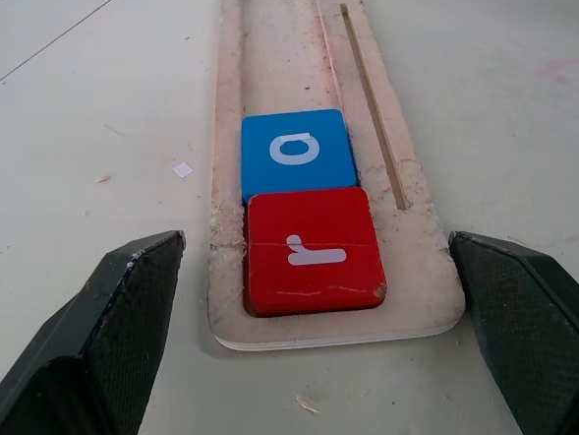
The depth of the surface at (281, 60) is sixteen centimetres.
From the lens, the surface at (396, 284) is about nine centimetres away.
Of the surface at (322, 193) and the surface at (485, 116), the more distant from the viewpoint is the surface at (485, 116).
